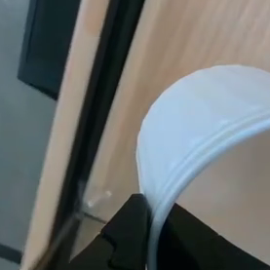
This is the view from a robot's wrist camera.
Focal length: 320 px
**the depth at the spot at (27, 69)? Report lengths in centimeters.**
Depth: 55.8cm.

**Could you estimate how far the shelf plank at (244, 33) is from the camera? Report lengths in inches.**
The camera is 6.6in from the shelf plank at (244, 33).

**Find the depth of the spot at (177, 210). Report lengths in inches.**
Close to 3.5in.

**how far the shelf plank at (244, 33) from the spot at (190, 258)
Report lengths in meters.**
0.138m or so.

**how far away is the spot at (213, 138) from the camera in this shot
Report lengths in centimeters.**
Around 8.9cm.

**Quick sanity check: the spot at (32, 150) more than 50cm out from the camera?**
yes

